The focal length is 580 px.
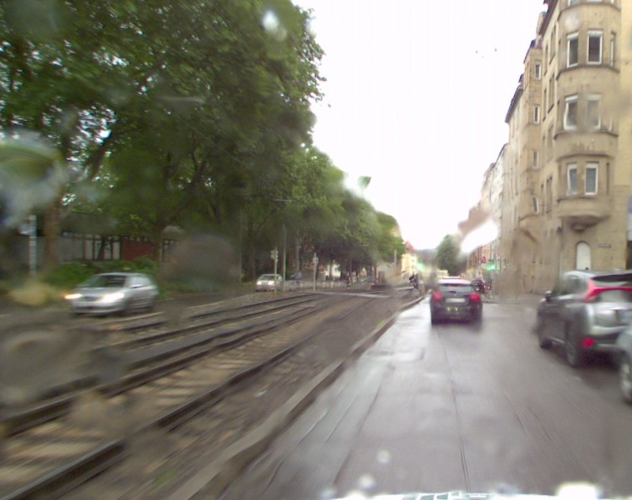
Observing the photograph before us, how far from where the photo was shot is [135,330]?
15.8 metres

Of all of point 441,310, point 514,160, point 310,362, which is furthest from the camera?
point 514,160

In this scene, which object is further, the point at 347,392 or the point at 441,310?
the point at 441,310

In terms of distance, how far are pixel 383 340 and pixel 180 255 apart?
52035 millimetres

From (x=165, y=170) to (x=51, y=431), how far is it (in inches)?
1377

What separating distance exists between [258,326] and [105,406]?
398 inches

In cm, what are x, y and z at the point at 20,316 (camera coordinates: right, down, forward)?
(-934, 222, 2178)

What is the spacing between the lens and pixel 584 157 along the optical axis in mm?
28156

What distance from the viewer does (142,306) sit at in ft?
70.9

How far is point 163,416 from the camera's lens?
6.00m

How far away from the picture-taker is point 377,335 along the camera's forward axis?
14.0m

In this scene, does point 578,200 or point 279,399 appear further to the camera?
point 578,200

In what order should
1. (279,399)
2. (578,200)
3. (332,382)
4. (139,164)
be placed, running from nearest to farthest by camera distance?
(279,399)
(332,382)
(578,200)
(139,164)

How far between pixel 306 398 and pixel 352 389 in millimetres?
971

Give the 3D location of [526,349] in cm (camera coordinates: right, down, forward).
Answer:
(430, 198, 1112)

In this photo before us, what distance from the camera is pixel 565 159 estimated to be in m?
29.1

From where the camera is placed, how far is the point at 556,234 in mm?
33497

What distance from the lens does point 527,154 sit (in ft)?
135

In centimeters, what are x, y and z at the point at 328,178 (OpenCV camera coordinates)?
(191, -723, 6139)

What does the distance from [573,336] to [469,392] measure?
2661mm

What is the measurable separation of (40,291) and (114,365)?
15.6m

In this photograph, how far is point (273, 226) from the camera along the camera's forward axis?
220ft

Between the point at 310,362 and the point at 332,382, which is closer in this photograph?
the point at 332,382
